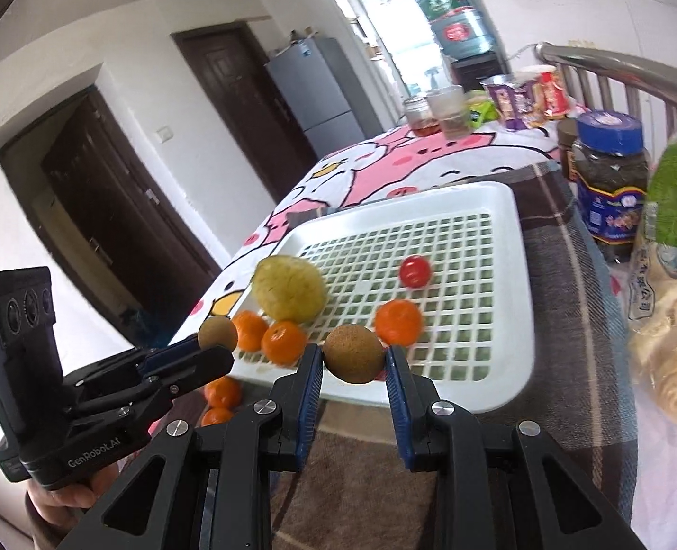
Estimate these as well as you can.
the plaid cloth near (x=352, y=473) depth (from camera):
16.7 cm.
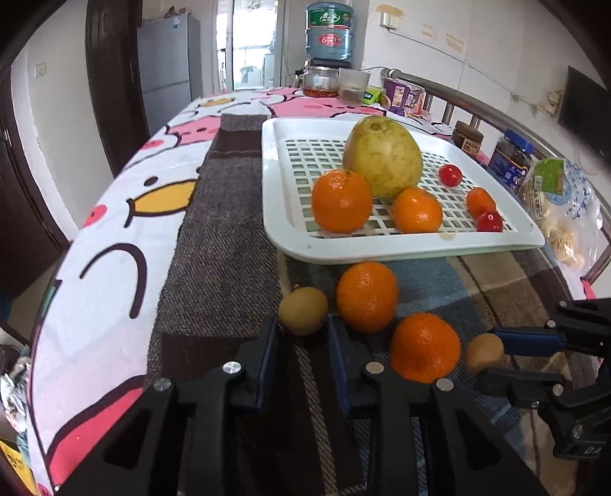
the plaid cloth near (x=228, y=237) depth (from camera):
17.1 cm.
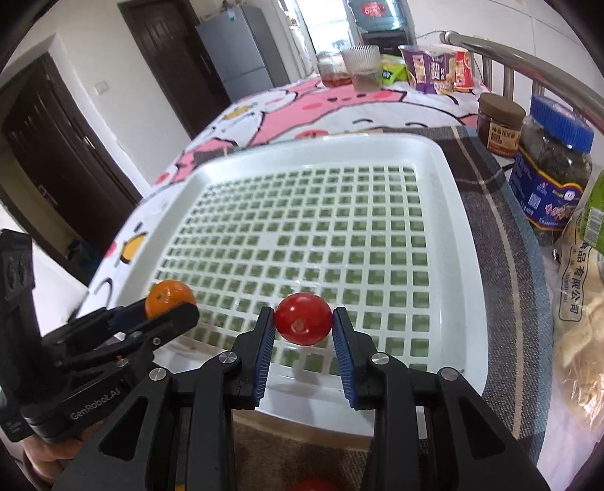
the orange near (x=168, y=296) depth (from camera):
14.1 cm.
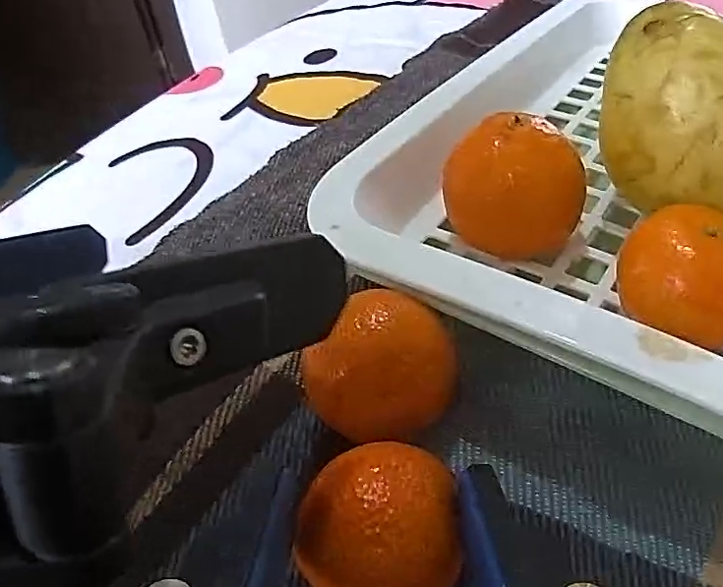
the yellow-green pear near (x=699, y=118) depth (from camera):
13.9 cm.
